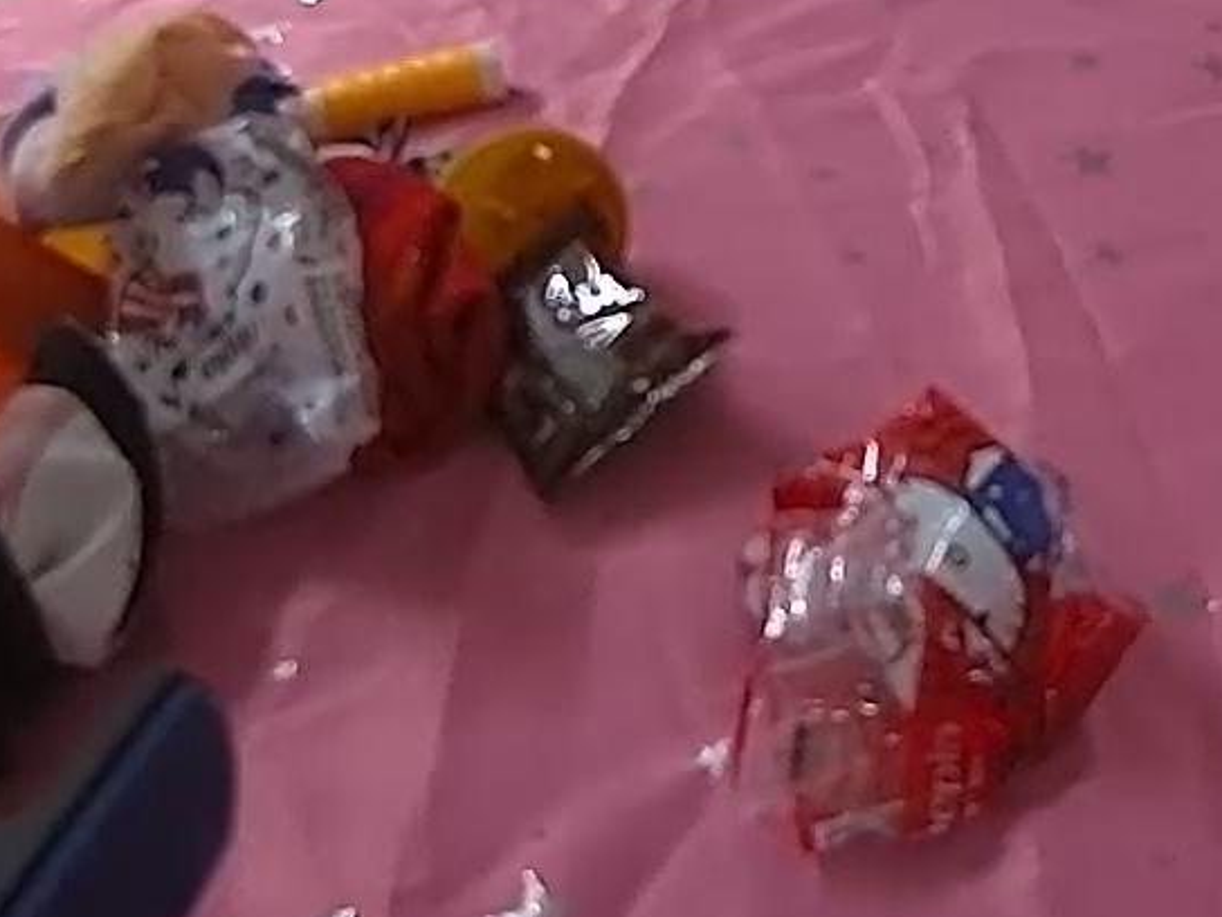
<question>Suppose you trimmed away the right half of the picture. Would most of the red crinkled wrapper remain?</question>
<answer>No</answer>
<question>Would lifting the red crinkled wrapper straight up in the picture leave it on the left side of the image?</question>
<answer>No</answer>
